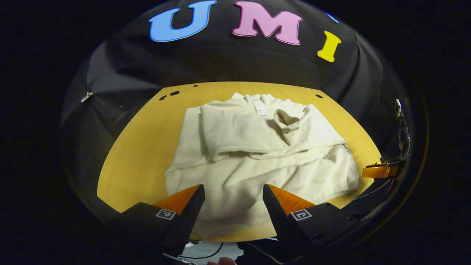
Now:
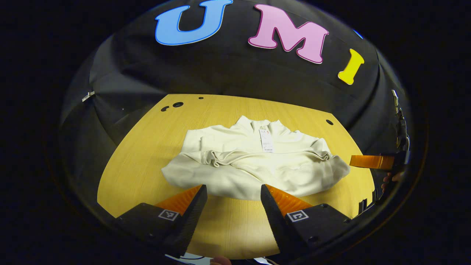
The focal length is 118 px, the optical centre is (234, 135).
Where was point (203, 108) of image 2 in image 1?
[198, 93]
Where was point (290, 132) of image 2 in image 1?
[281, 101]
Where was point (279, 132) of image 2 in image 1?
[271, 102]
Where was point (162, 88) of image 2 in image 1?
[158, 82]
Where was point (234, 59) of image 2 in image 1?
[221, 48]
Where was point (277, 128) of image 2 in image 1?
[269, 99]
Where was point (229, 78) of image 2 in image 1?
[219, 66]
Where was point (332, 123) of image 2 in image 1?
[321, 97]
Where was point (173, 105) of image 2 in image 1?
[170, 94]
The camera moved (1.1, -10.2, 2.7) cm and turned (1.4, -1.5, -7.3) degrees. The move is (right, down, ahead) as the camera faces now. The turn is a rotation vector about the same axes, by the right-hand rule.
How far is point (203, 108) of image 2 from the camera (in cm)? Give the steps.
In image 1: (198, 93)
Lens distortion: too large to triangulate
Depth ≈ 50.3 cm
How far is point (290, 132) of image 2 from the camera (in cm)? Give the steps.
In image 1: (281, 101)
Lens distortion: too large to triangulate
Depth ≈ 40.3 cm
